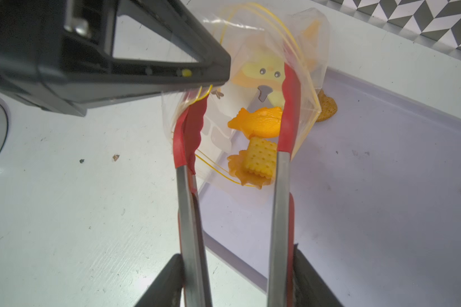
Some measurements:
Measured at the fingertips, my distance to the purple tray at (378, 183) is 232 mm.
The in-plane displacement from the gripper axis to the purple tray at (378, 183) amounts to 188 mm to the right and 45 mm down.
